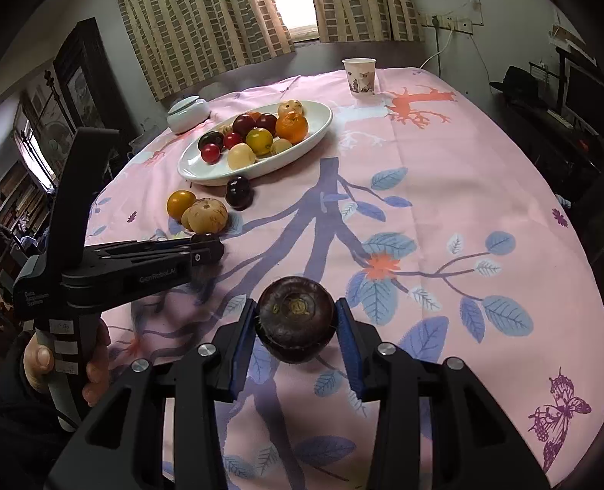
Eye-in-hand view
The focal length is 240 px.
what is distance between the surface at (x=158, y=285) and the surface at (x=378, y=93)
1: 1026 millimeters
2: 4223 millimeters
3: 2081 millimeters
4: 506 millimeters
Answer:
4
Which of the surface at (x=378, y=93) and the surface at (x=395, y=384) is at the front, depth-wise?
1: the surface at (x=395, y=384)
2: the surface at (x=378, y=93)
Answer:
1
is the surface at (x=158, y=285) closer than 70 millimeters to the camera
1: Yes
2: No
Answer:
2
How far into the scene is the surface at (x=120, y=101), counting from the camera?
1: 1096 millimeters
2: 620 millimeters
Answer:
1
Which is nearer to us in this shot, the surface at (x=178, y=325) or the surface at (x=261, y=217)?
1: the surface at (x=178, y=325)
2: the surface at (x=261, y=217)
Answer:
1
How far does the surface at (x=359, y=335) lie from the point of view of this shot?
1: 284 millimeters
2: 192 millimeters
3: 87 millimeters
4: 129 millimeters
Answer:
3
